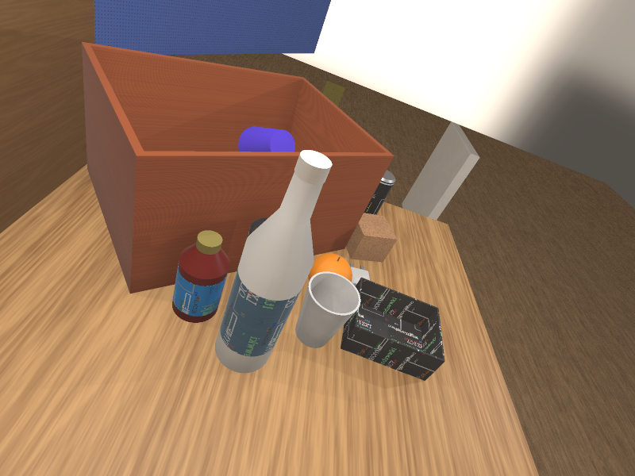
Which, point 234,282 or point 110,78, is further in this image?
point 110,78

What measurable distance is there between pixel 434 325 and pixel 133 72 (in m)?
0.64

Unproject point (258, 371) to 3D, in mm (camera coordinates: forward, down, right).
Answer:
(485, 177, -78)

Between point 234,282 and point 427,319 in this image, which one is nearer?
point 234,282

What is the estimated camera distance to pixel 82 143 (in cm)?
85.6

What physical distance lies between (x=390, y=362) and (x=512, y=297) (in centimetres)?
201.7

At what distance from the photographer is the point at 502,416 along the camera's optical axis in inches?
22.37

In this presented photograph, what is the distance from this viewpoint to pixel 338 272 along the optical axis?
0.59 m

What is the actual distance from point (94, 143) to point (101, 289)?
0.23m

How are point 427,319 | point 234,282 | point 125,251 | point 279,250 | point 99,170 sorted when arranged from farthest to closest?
point 427,319, point 99,170, point 125,251, point 234,282, point 279,250

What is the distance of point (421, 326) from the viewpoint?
0.65 meters

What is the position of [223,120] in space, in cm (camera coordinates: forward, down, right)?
(73.3, -23.4, -18.8)

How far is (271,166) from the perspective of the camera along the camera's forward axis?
1.587ft

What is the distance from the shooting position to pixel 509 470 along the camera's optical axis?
0.50 meters

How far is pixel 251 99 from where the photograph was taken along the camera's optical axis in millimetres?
733

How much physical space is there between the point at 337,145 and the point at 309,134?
0.309ft

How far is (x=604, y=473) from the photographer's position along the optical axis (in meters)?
1.51

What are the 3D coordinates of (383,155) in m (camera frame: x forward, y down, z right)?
(0.602, -0.135, 0.109)

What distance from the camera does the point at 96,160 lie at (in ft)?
1.88

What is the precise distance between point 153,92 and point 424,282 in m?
0.62

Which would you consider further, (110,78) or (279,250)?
(110,78)

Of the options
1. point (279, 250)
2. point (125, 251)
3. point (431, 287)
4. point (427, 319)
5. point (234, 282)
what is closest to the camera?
point (279, 250)

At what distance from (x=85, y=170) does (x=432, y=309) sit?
657 millimetres
